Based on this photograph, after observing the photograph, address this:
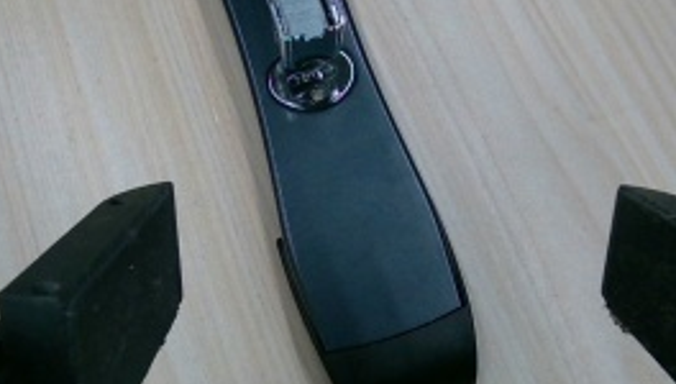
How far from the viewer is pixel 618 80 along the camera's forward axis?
200 millimetres

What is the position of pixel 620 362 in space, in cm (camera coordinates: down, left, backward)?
(5.5, -9.1, -17.8)

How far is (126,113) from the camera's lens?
0.616ft

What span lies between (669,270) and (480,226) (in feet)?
0.338

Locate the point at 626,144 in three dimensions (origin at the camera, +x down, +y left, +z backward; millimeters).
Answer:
(-17, -102, -194)

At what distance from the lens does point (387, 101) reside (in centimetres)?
19.4

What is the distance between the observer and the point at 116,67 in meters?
0.191

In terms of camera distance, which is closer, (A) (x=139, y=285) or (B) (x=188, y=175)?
(A) (x=139, y=285)

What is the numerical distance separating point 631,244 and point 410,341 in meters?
0.086

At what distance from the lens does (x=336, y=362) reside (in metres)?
0.162

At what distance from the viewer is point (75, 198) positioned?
0.181 metres

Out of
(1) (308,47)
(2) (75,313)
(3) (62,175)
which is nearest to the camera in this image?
(2) (75,313)

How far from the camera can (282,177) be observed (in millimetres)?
173

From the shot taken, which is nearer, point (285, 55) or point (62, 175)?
point (285, 55)

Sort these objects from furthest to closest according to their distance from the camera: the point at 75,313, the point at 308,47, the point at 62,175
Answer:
the point at 62,175
the point at 308,47
the point at 75,313

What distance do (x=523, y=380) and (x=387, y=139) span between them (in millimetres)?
87

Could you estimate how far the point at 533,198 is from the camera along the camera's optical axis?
0.188 meters

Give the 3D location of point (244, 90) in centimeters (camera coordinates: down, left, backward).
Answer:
(-3.5, 3.2, -19.2)

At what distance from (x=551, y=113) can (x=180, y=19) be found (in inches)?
5.35

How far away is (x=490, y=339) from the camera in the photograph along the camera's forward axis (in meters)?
0.177

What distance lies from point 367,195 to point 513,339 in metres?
0.066

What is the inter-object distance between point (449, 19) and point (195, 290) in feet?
0.426

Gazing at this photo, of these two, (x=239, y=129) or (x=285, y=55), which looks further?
(x=239, y=129)
